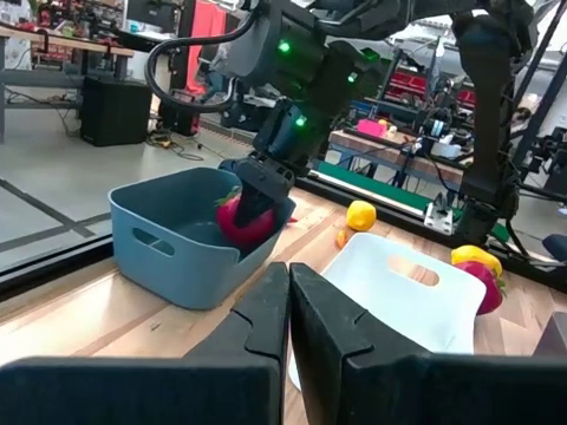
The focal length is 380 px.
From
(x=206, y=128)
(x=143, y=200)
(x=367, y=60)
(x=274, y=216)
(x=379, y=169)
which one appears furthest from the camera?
(x=206, y=128)

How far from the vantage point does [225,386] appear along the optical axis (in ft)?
0.113

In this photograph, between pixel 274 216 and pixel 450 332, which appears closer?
pixel 450 332

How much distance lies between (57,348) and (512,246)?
75.4 cm

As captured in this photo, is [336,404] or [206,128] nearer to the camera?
[336,404]

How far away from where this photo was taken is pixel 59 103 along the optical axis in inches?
139.49

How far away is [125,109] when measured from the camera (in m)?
3.541

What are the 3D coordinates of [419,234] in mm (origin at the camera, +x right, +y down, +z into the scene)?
(255, 41, 738)

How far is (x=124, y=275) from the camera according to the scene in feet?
1.225

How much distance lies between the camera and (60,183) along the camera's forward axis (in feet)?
8.401

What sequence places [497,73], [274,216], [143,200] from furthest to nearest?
[497,73]
[274,216]
[143,200]

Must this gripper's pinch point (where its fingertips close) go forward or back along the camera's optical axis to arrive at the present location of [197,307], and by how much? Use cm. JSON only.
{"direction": "forward", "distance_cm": 24.2}

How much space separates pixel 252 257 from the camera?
381mm

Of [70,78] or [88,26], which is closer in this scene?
[88,26]

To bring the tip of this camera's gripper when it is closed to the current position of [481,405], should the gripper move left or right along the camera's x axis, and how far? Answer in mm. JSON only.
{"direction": "right", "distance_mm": 17}

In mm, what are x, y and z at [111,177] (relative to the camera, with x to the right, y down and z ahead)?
(-1358, -275, 2930)

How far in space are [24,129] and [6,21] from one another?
3.251ft

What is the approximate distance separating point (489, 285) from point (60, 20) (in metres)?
3.456

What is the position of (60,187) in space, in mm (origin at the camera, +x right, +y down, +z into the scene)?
(-1533, -175, 2523)

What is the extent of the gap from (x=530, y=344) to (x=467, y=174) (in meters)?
0.296

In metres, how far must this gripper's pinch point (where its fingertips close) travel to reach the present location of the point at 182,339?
0.243

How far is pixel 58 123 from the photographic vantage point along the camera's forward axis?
3.709 metres

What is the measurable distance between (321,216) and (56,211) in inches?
82.13

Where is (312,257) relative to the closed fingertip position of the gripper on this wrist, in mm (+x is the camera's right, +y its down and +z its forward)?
(37, 43, 422)

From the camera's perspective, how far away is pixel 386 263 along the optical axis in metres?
0.435

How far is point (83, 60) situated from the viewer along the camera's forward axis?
135.88 inches

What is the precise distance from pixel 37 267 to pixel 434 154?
1806 millimetres
